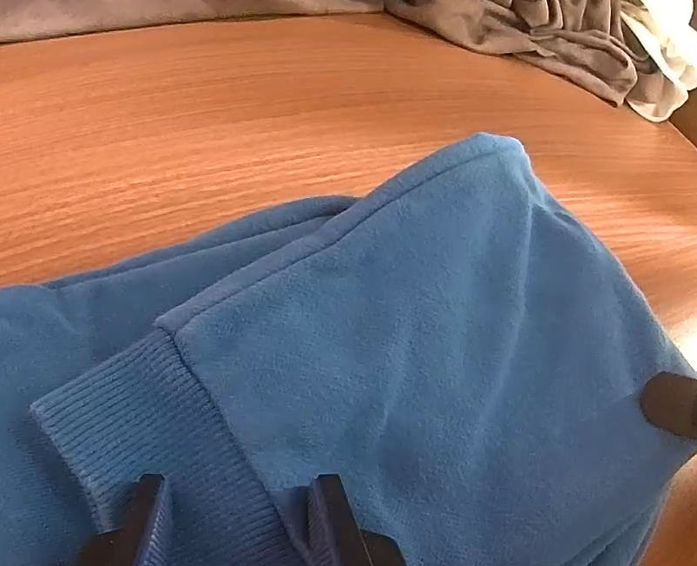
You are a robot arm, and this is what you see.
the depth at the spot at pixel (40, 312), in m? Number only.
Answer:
0.124
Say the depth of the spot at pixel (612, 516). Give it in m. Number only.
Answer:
0.140
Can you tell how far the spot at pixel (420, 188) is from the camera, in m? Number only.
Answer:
0.169
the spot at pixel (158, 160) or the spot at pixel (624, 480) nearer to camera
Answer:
spot at pixel (624, 480)
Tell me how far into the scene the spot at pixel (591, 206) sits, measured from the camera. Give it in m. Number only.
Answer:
0.297
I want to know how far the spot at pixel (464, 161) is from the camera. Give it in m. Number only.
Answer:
0.180
